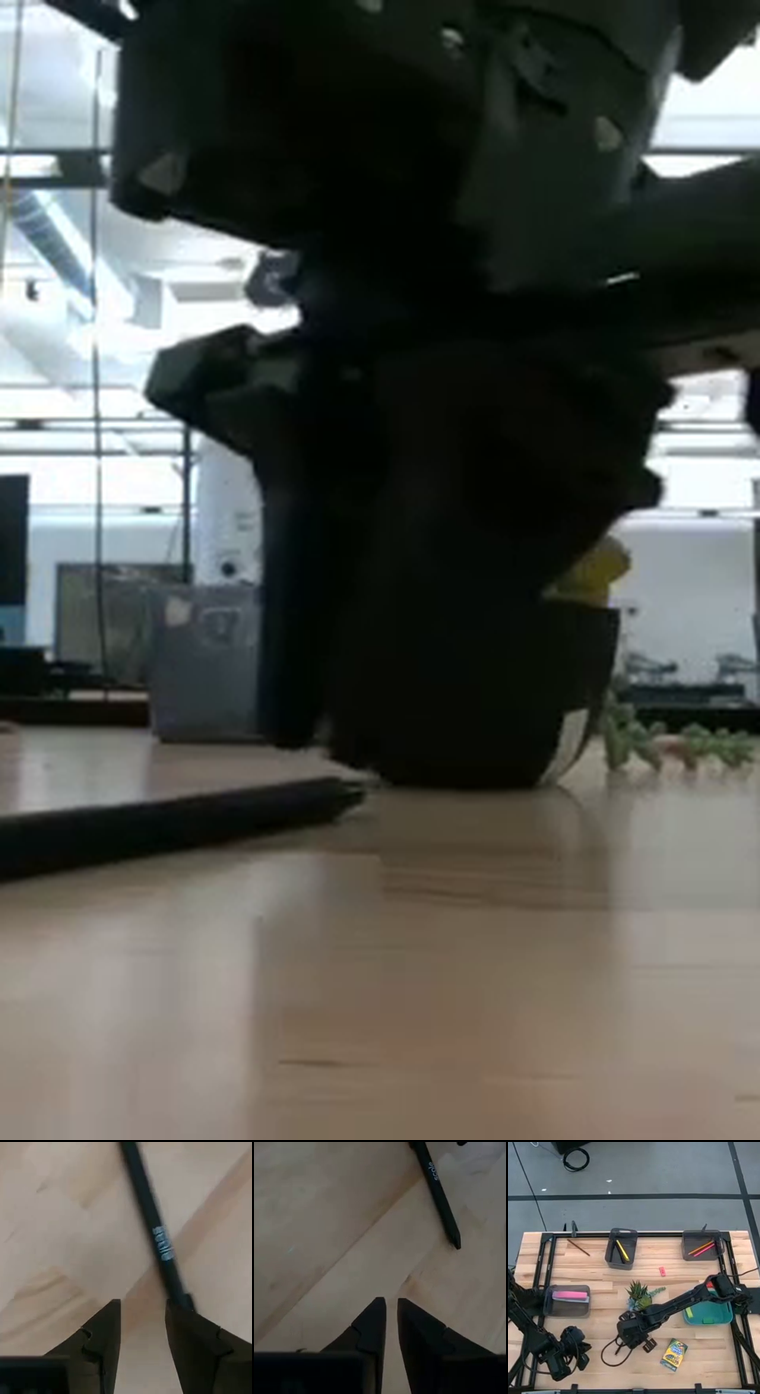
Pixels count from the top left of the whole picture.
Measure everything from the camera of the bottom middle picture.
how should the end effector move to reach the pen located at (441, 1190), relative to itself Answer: Expressed in the hand's own frame, the displacement to the pen located at (441, 1190) is 5.1 centimeters to the right, 5.3 centimeters up and 11.8 centimeters forward.
